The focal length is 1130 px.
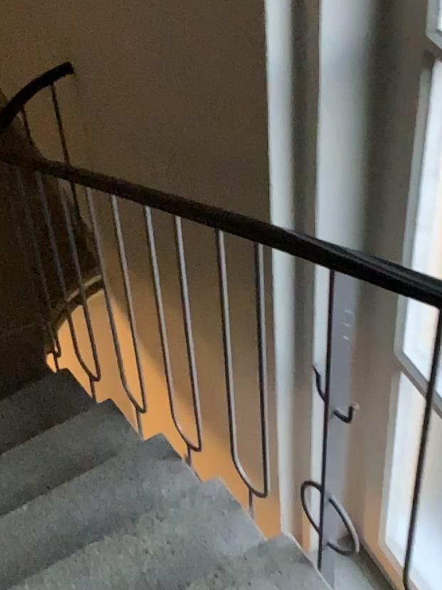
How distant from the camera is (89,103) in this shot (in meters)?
3.71

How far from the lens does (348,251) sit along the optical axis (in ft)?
7.32

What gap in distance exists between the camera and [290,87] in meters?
2.33

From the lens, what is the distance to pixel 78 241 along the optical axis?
3.67m

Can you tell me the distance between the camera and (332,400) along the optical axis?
295 cm

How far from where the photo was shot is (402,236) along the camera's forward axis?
2.50m

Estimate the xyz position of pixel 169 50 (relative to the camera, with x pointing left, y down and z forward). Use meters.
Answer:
(0.13, -0.58, 2.78)

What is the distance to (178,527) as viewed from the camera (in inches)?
110

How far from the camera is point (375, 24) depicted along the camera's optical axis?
2214 millimetres

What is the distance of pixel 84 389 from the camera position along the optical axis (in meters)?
3.78
